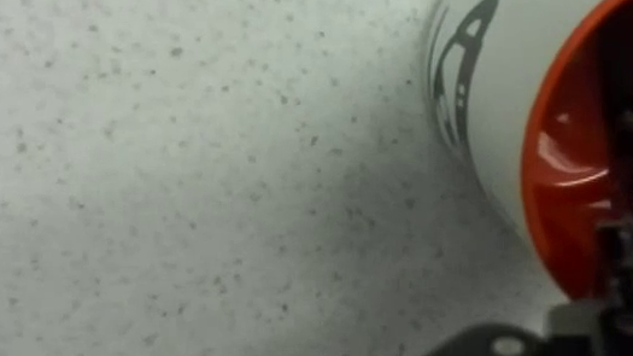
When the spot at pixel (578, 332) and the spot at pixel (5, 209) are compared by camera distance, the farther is the spot at pixel (5, 209).
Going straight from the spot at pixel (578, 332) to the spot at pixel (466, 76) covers 3.6in.
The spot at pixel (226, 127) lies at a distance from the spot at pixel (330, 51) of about 1.4in.
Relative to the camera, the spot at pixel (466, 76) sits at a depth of 8.2in.
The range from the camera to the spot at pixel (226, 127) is 10.0in.
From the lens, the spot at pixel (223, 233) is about 10.2in away.
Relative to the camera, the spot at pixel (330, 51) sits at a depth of 9.9in.
